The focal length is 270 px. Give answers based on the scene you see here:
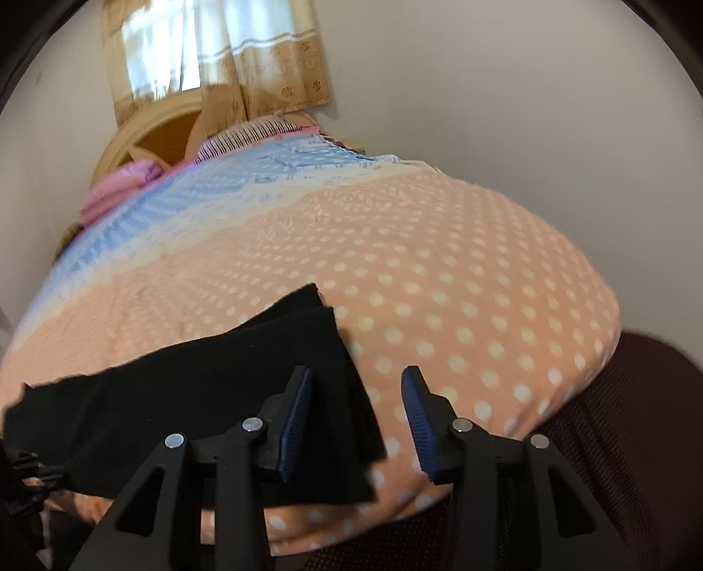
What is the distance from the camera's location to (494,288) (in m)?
0.183

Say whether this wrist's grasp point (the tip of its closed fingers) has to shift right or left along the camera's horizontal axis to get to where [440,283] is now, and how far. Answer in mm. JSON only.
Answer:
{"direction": "right", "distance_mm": 63}

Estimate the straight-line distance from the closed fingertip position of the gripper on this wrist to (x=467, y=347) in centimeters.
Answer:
7.1

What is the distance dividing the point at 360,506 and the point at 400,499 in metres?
0.019

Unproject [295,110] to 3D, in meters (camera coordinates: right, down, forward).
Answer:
(-0.390, -1.273, 1.425)

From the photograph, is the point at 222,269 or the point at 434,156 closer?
the point at 222,269

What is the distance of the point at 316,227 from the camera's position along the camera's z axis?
1.001ft

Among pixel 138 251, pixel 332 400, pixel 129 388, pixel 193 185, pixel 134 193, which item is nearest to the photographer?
pixel 332 400

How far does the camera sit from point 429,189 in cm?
34.4

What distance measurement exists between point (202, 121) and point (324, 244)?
1779mm

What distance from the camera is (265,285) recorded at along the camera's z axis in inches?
9.33

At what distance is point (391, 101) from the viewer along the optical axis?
4.868ft

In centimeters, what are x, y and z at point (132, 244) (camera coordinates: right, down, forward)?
(-57.5, -15.0, 51.2)

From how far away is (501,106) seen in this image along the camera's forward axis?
0.758 meters

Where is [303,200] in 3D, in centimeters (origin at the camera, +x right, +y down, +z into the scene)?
(-8.1, -16.4, 40.8)

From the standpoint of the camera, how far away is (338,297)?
0.198 m

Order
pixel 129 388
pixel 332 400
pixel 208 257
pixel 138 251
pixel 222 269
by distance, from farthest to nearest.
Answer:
pixel 138 251
pixel 208 257
pixel 222 269
pixel 129 388
pixel 332 400

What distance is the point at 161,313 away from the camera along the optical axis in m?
0.259

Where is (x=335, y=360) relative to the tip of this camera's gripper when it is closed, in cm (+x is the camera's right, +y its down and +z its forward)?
(-1.2, -0.4, 1.8)

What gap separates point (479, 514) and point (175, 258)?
0.499 m

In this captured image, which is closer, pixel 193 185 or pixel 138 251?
pixel 138 251

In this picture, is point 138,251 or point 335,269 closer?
point 335,269

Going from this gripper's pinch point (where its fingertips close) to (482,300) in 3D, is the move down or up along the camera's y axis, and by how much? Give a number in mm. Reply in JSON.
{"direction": "up", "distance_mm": 38}

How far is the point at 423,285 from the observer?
190mm

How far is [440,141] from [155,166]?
1762 mm

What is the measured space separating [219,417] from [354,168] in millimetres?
500

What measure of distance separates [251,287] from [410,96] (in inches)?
66.67
